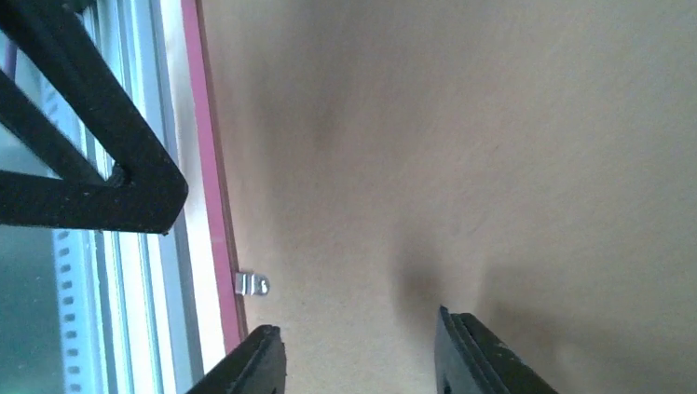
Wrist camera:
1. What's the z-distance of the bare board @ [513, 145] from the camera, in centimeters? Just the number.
10.7
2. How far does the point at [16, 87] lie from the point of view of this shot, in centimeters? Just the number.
12.5
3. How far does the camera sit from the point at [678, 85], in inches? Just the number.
3.4
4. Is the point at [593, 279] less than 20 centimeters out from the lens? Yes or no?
yes
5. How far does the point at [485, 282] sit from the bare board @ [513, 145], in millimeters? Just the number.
38
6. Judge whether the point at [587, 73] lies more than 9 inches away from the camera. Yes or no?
no
